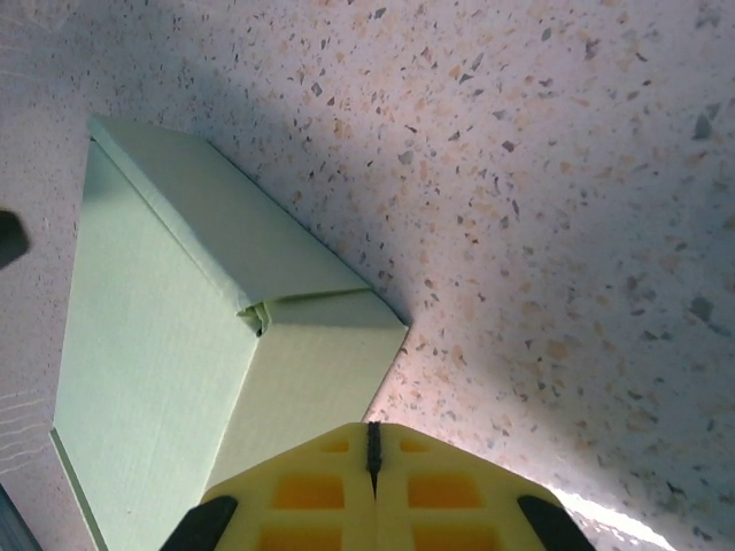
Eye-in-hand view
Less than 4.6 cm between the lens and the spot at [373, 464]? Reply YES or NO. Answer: NO
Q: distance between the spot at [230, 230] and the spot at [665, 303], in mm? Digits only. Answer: 100
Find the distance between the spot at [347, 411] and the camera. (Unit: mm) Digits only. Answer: 126
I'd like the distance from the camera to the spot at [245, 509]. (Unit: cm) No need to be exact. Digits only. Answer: 6
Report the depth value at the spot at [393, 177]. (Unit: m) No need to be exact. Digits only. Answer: 0.12
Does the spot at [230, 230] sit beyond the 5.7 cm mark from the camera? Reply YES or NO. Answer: YES
